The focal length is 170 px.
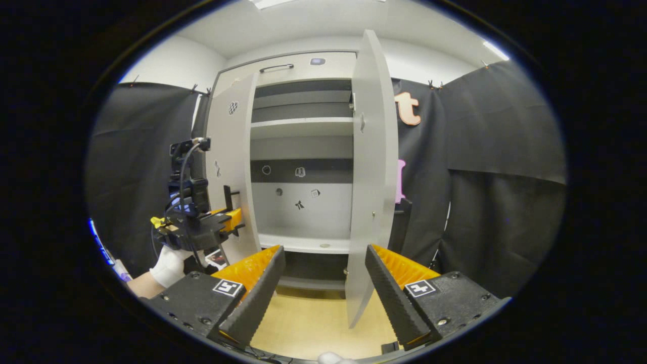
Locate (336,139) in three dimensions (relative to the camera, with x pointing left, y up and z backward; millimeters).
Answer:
(-53, 237, -695)

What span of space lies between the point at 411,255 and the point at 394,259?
1287 millimetres

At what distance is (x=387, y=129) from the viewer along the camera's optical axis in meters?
0.16

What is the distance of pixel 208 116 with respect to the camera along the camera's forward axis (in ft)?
1.29

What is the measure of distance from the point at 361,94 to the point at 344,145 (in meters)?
0.42

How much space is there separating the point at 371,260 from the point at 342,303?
2.282ft

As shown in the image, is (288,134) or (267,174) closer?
(288,134)

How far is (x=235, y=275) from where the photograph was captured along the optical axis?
0.08m

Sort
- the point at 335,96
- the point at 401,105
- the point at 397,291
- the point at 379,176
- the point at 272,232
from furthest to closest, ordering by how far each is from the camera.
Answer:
the point at 401,105
the point at 272,232
the point at 335,96
the point at 379,176
the point at 397,291

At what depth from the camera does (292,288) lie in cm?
63.0

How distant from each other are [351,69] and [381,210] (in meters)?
0.49

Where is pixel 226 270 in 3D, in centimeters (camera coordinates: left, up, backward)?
(7.0, -6.9, -8.6)

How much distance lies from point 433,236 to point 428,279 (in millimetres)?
1288

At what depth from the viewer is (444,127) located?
2.853 ft

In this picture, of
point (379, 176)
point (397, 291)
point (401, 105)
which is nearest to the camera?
point (397, 291)

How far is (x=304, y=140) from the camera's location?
710 mm

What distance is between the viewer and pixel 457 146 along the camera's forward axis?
2.577ft

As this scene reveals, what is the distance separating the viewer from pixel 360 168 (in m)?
0.33

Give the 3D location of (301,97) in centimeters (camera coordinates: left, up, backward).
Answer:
(9.6, 40.7, -56.5)

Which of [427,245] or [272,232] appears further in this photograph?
[427,245]

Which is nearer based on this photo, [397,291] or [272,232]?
[397,291]

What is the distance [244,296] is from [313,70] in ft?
1.93

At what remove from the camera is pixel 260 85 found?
403 mm
